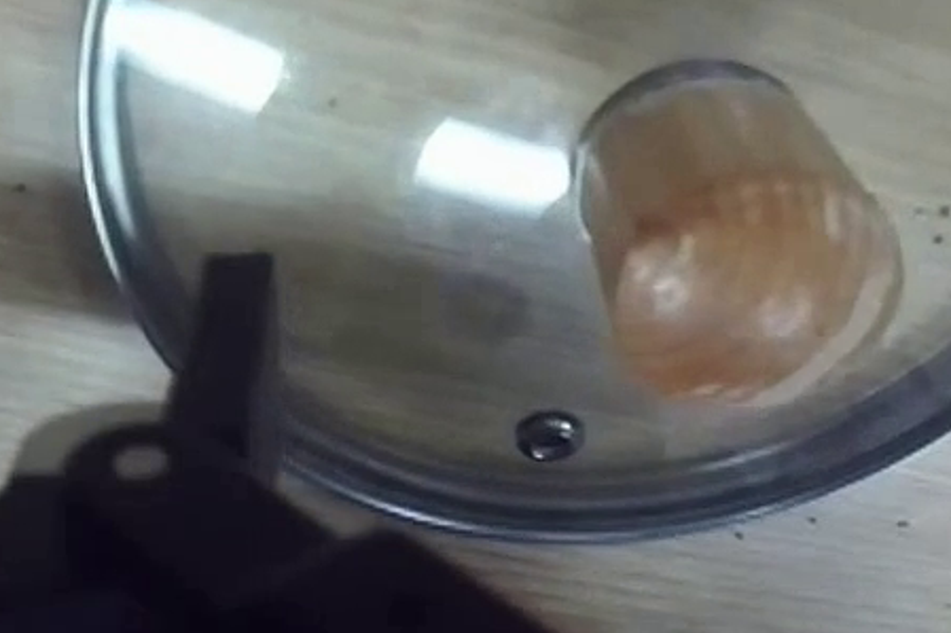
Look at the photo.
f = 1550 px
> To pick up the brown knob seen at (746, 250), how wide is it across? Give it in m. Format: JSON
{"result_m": 0.035}
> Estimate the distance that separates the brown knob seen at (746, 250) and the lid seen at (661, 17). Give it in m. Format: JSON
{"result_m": 0.055}
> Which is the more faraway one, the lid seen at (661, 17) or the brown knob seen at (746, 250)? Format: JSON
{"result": "lid"}
